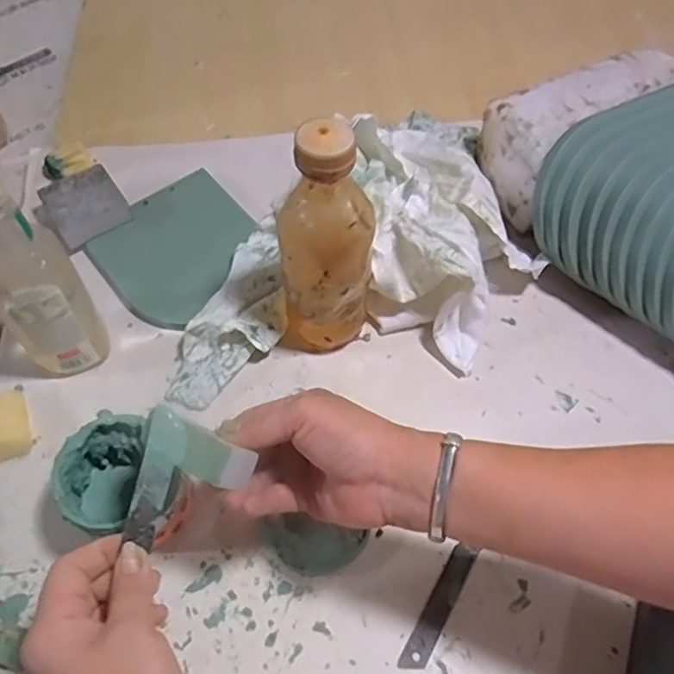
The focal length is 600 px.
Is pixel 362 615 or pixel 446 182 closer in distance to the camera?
pixel 362 615

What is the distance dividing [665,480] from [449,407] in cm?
23.2

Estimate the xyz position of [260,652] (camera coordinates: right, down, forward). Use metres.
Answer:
(-0.053, 0.217, 0.411)

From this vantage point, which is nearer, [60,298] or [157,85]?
[60,298]

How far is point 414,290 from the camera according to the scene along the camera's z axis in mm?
513

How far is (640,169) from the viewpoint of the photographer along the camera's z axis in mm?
484

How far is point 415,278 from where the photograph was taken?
50.9 cm

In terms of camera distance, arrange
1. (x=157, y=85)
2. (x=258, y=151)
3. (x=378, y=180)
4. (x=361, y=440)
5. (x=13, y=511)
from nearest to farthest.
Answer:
(x=361, y=440) < (x=13, y=511) < (x=378, y=180) < (x=258, y=151) < (x=157, y=85)

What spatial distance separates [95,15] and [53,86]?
130mm

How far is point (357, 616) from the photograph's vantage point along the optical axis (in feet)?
1.386

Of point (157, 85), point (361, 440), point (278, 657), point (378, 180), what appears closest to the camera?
point (361, 440)

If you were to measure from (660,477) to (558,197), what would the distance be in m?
0.298

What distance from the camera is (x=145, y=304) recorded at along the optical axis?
553 mm

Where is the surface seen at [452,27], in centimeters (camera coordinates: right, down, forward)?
(15.8, -42.1, 81.0)

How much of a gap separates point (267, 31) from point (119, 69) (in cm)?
20.5

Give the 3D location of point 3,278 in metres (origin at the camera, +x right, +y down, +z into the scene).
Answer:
(-0.234, -0.041, 0.418)

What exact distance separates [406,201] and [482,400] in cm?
18.9

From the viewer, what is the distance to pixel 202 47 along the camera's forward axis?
787 mm

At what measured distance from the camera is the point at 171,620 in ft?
1.372

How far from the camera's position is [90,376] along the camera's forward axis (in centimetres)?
52.3

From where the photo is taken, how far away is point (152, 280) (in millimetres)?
568

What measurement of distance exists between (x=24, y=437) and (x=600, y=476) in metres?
0.425

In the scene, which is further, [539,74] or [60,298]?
[539,74]
